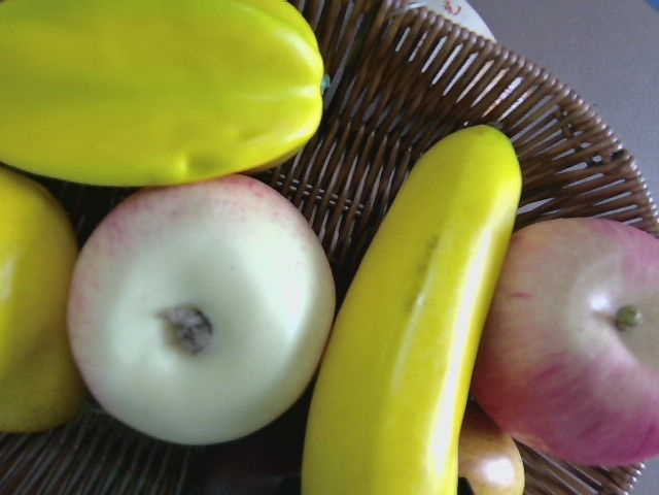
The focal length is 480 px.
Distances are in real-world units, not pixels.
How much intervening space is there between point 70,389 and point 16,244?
5.1cm

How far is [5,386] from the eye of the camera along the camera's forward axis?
0.129 metres

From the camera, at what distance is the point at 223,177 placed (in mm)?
133

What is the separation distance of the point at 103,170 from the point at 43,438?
0.381 ft

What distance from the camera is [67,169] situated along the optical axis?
0.123 m

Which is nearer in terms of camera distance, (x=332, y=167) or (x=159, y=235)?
(x=159, y=235)

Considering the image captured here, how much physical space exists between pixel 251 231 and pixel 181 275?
2.1cm

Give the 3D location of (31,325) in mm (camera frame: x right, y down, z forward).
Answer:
(-80, 21, 127)

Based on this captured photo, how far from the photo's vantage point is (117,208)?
0.130m

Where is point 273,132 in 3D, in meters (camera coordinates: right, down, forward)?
(-0.016, -0.032, 0.132)

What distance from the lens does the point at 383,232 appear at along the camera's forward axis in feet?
0.474

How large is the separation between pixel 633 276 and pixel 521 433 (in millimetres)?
59

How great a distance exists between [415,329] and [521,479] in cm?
7.7

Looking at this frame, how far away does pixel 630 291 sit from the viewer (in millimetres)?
141

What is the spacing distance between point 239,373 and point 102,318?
0.037 meters

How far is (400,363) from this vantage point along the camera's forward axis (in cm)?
11.8

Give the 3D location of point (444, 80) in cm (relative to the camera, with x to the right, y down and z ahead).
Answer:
(4.1, -6.0, 17.3)

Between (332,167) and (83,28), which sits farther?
(332,167)

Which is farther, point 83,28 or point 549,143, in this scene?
point 549,143

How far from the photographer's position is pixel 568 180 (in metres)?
0.188

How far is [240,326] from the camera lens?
120 mm
